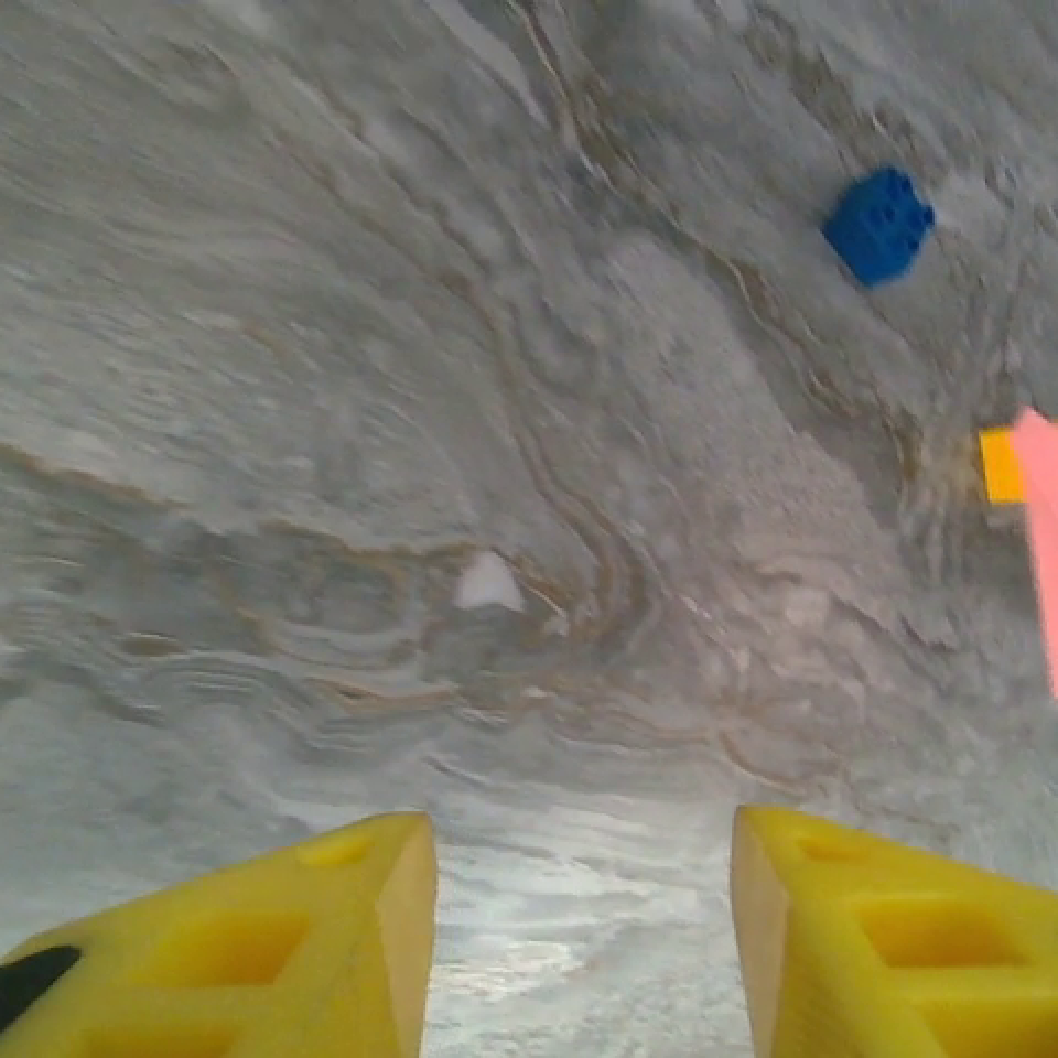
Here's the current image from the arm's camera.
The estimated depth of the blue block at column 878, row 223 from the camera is 33cm.
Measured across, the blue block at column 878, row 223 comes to 4cm.
